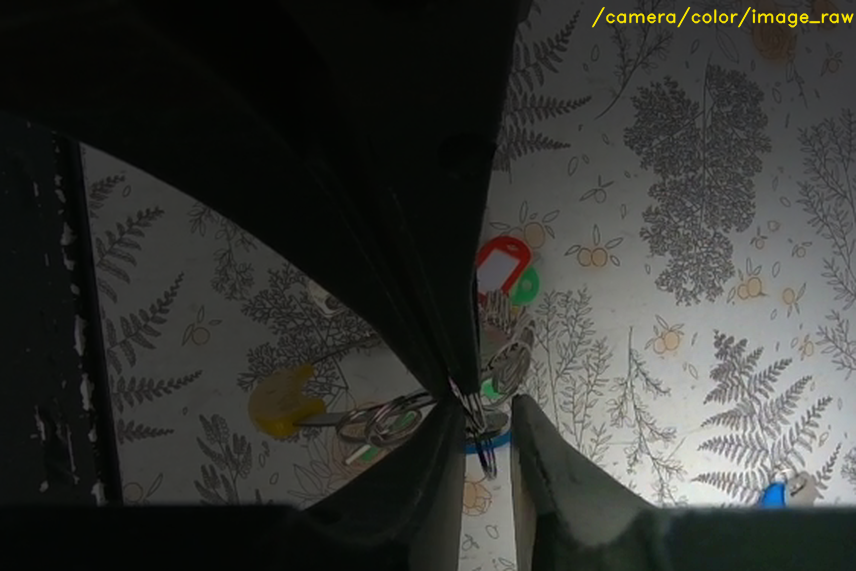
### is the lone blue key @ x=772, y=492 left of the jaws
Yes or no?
no

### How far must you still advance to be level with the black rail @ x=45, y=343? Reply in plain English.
In the gripper's forward direction, the gap from the tips to the black rail @ x=45, y=343 measures 7.1 cm.

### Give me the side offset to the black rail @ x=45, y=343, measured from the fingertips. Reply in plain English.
With respect to the gripper tips, the lateral displacement of the black rail @ x=45, y=343 is 18.5 cm left.

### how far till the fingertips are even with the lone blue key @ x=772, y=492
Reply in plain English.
Along the gripper's pointing direction, the lone blue key @ x=772, y=492 lies ahead of the fingertips by 6.6 cm.

